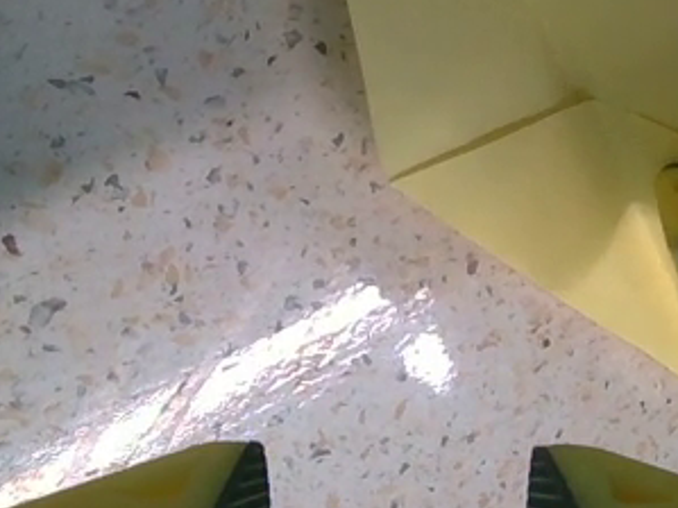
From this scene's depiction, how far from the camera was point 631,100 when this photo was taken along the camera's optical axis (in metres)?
0.17

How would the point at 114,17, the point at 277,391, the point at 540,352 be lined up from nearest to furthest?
the point at 114,17
the point at 277,391
the point at 540,352

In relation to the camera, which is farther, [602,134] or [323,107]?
[602,134]

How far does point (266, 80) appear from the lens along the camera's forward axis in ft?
0.49

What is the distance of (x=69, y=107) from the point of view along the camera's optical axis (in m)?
0.14

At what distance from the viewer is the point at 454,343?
179mm

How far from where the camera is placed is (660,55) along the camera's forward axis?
0.504ft

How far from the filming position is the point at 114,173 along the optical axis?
142 mm

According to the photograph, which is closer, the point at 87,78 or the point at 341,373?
the point at 87,78

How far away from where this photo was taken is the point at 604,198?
181 millimetres

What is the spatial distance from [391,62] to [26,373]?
8.0cm

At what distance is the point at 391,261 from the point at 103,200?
0.06 m

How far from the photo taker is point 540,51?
0.17m

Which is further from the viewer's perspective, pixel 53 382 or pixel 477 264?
pixel 477 264

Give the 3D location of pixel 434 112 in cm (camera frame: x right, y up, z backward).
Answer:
(1.8, 2.6, -16.2)

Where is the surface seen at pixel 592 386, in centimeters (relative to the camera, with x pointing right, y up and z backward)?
(5.7, -2.9, -19.9)

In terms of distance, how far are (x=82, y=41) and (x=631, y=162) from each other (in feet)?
0.36

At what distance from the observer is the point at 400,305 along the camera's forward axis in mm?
171

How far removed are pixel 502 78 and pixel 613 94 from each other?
0.077 feet

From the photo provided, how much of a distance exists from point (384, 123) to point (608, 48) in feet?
0.15

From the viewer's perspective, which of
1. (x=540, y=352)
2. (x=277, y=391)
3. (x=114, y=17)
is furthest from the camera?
(x=540, y=352)

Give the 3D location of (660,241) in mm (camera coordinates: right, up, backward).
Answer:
(69, 3, -186)

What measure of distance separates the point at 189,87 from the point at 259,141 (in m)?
0.01
